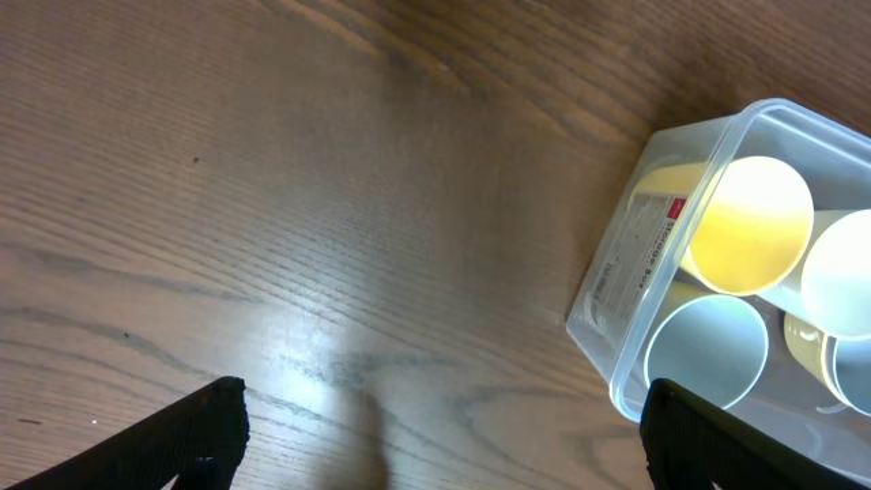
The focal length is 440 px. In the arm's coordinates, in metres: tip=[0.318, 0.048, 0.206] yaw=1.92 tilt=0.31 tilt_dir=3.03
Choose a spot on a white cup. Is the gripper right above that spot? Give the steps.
White cup: at (824, 293)
Spot straight below the gripper: (393, 240)
Offset right in the picture ≈ 0.243 m
Offset up in the picture ≈ -0.019 m
Picture right, in the arm's axes = (cos(yaw), sin(yaw)) = (cos(1.92), sin(1.92)) = (-0.342, 0.940)
Picture up, in the arm's axes = (-sin(yaw), cos(yaw)) = (-0.940, -0.342)
Move = offset right × picture right + offset up × picture up = 0.243 × (-0.342, 0.940) + (-0.019) × (-0.940, -0.342) = (-0.065, 0.235) m
New position = tip + move = (0.318, 0.048) + (-0.065, 0.235) = (0.253, 0.283) m
Distance to move = √((-0.065)² + 0.235²) = 0.244 m
Lined up (within 0.02 m)? 0.244 ≥ 0.02, so no
